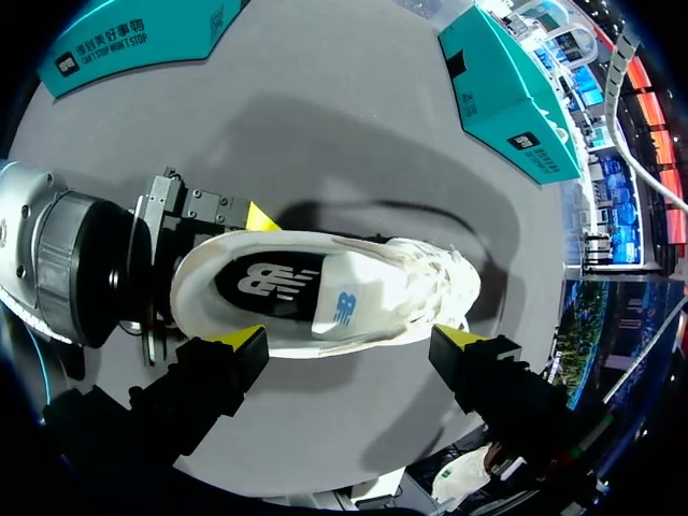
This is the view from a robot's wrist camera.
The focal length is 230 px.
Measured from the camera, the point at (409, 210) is 263 millimetres away.
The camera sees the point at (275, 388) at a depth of 198 millimetres.
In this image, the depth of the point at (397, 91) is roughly 265 millimetres.
